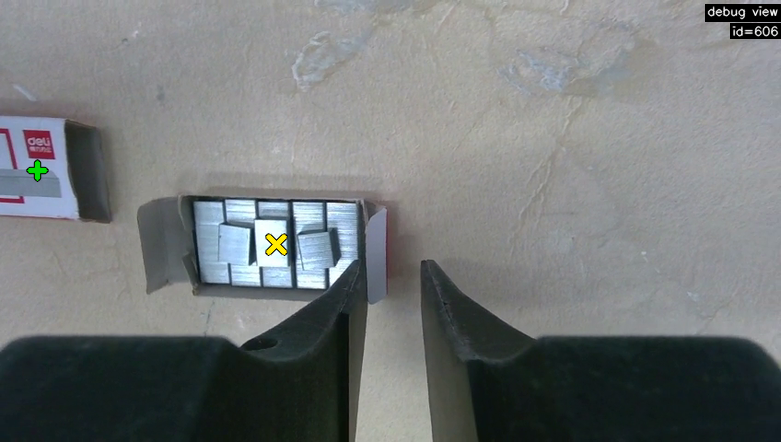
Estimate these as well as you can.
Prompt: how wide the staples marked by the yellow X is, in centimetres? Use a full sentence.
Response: From the image, the width of the staples marked by the yellow X is estimated at 1.3 centimetres.

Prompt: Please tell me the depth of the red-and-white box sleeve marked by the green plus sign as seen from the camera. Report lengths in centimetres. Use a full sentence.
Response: The red-and-white box sleeve marked by the green plus sign sits 14.2 centimetres from the camera.

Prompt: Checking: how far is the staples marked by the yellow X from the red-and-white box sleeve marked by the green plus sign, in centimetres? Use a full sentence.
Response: distance from the staples marked by the yellow X to the red-and-white box sleeve marked by the green plus sign is roughly 8.8 centimetres

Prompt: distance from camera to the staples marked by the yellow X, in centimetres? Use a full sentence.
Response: The camera depth at the staples marked by the yellow X is 15.4 centimetres.

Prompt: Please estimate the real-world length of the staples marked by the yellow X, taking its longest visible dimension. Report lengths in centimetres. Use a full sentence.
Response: The true length of the staples marked by the yellow X, not its pixel size, is 1.9 centimetres.

